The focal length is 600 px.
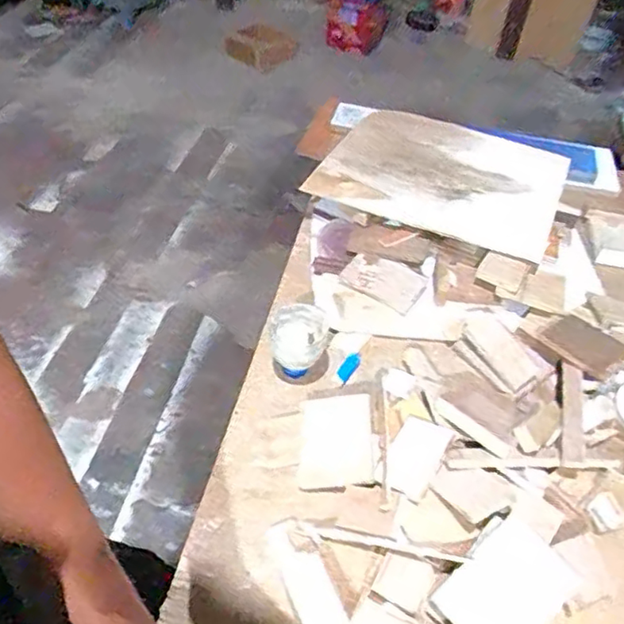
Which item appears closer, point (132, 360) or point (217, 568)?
point (217, 568)

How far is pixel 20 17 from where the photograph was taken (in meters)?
2.346

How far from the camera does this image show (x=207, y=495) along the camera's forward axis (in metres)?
0.619

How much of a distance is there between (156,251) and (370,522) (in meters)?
1.514

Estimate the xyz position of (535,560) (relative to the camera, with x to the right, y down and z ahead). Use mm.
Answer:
(207, 231, 560)

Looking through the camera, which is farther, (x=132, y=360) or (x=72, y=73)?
(x=72, y=73)

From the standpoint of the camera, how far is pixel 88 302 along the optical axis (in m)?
1.789

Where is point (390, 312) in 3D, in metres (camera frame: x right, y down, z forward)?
(0.102, 0.001, 0.787)

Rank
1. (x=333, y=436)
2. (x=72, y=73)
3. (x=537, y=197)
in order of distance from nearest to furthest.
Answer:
(x=333, y=436)
(x=537, y=197)
(x=72, y=73)

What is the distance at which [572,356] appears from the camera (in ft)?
2.350

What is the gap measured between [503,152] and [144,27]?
204.8cm

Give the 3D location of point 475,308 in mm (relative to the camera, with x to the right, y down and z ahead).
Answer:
(212, -5, 782)

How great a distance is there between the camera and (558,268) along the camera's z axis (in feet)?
2.699

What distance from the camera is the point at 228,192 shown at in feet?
6.622

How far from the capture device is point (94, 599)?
39.8 cm

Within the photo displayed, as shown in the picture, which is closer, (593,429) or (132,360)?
(593,429)

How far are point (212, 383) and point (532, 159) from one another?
3.270 feet

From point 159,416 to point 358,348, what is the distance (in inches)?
36.32

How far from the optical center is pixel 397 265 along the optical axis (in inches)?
32.64

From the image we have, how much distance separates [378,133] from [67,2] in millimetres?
2074

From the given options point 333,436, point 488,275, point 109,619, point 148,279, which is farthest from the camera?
point 148,279

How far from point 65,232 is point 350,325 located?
1469 mm

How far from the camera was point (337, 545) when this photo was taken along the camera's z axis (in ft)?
1.951
